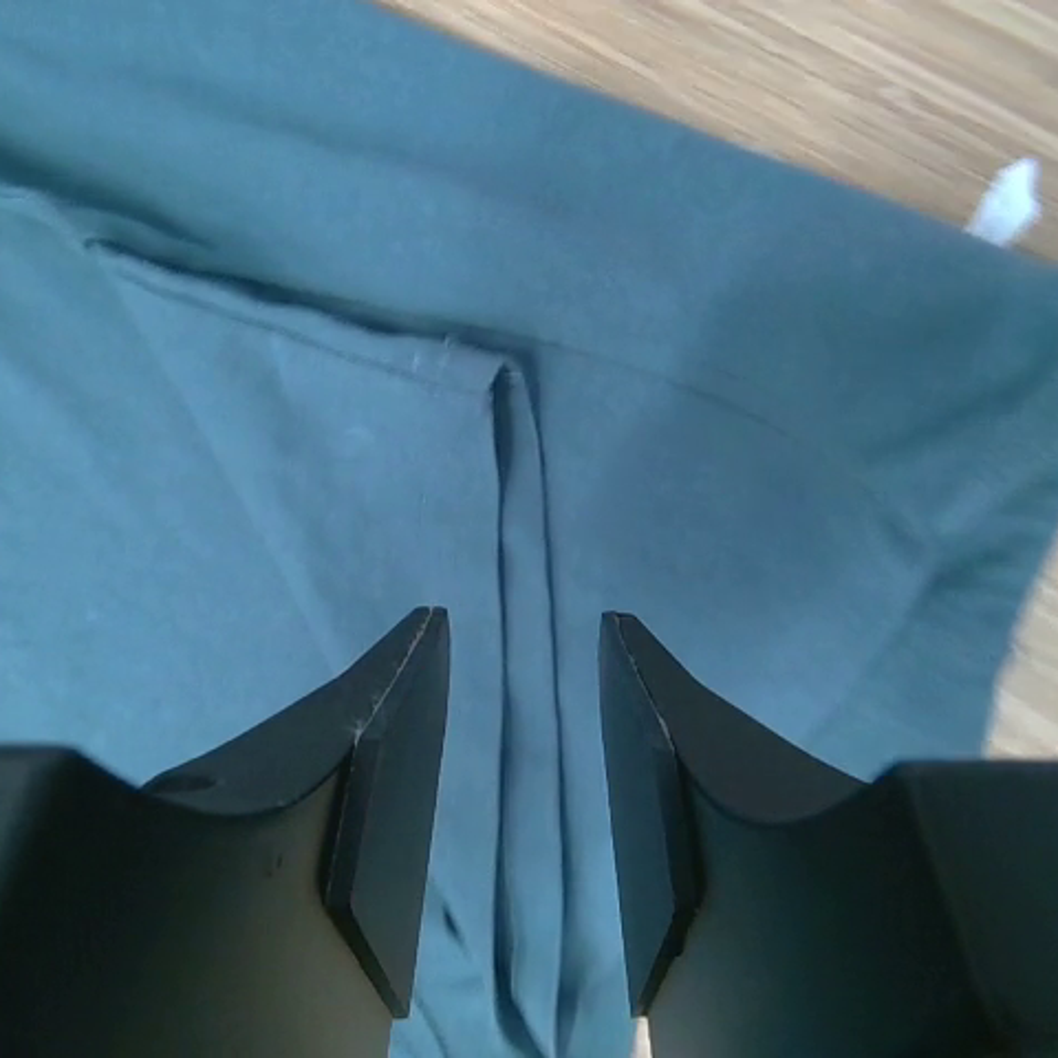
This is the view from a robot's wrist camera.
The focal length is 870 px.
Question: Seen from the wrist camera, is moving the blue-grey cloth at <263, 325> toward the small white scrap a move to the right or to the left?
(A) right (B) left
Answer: A

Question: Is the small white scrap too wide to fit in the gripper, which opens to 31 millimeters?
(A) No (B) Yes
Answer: A

